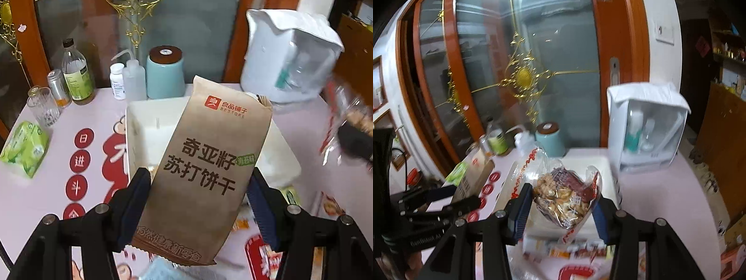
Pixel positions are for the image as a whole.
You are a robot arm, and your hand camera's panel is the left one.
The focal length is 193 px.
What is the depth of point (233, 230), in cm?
32.1
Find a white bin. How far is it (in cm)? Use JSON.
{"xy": [146, 127], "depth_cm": 46.1}
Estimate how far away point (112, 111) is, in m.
0.500
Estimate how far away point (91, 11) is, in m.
0.406
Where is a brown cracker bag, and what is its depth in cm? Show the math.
Position in the image: (209, 168)
Edges: (161, 159), (245, 191)
Apparent size = √((245 − 161)² + (191 − 159)²) = 90 px
True size ≈ 5.5 cm
Distance = focal length × true size / apparent size = 193 × 5.5 / 90 = 11.8 cm
